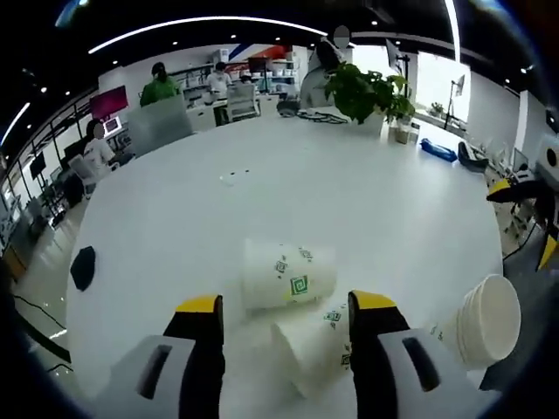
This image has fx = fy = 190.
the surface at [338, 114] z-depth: 100.4 cm
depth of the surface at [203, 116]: 225.4 cm
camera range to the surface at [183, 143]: 69.6 cm
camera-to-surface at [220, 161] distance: 47.7 cm
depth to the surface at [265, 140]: 60.8 cm
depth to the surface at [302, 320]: 16.4 cm
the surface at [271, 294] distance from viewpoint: 14.2 cm
